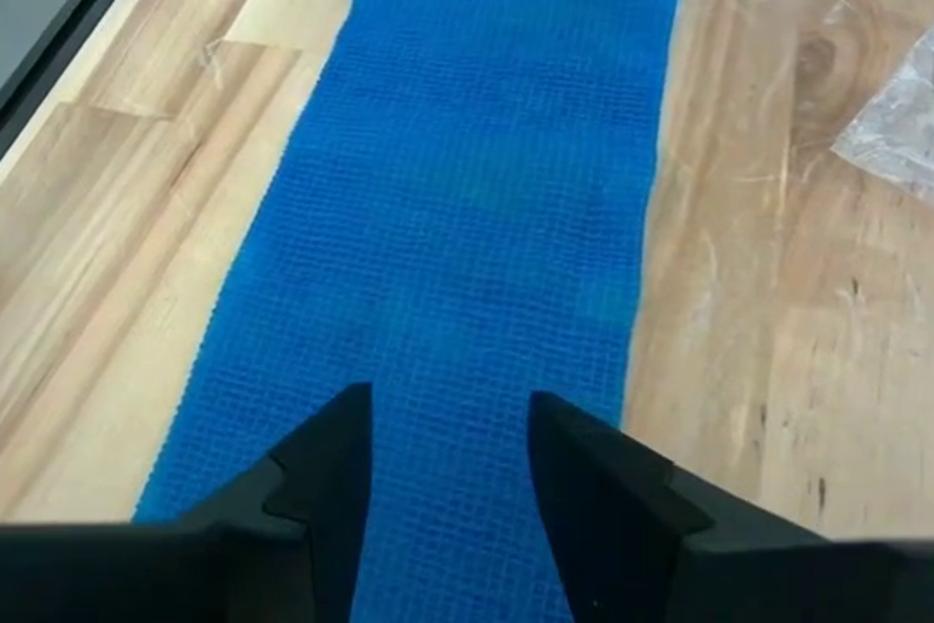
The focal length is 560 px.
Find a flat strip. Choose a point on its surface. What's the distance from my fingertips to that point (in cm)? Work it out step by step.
Where the fingertips would meet: at (456, 408), depth ≈ 10.9 cm
Flat strip: at (450, 312), depth ≈ 13.6 cm
Forward = object depth - fingertip depth = 13.6 - 10.9 = 2.7 cm
Right of the fingertips ≈ 0.1 cm
Down from the fingertips ≈ -1.9 cm
Total distance = √(forward² + right² + down²) = √(2.7² + 0.1² + (-1.9)²) = 3.3 cm
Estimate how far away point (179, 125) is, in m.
0.17
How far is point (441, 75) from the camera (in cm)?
16.7
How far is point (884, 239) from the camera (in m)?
0.13
